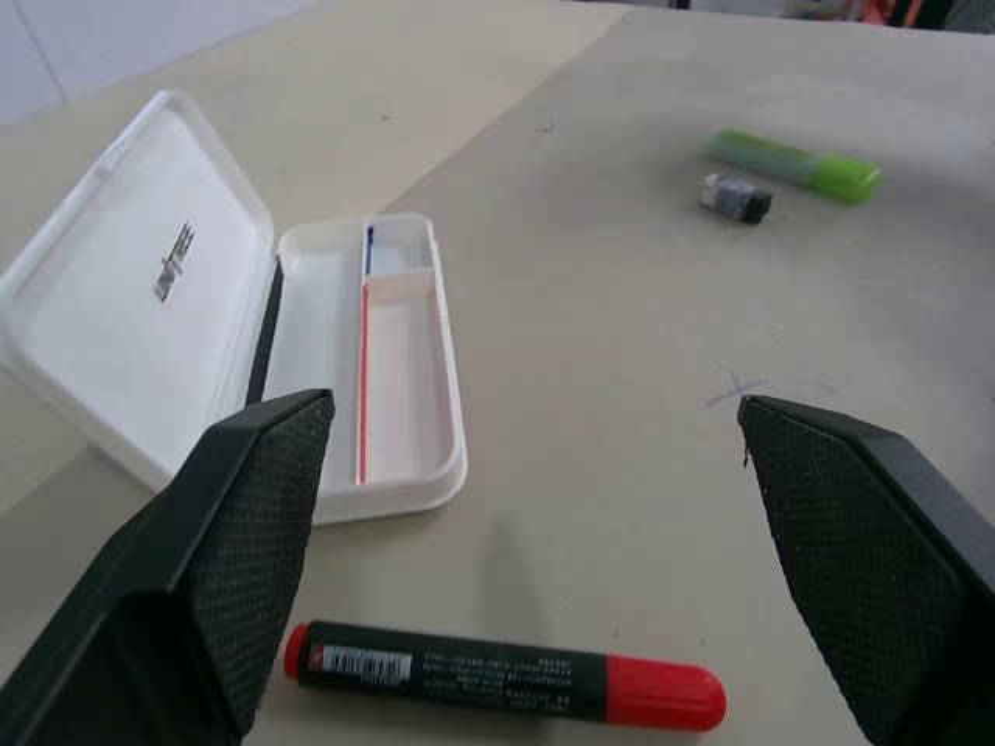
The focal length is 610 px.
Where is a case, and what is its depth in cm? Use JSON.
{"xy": [157, 314], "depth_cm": 21.2}
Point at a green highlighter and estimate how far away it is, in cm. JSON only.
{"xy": [844, 177], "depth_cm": 37.6}
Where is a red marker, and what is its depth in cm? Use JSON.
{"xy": [616, 690], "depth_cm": 16.1}
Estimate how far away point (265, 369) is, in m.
0.275
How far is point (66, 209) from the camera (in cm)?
18.1
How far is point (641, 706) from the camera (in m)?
0.159
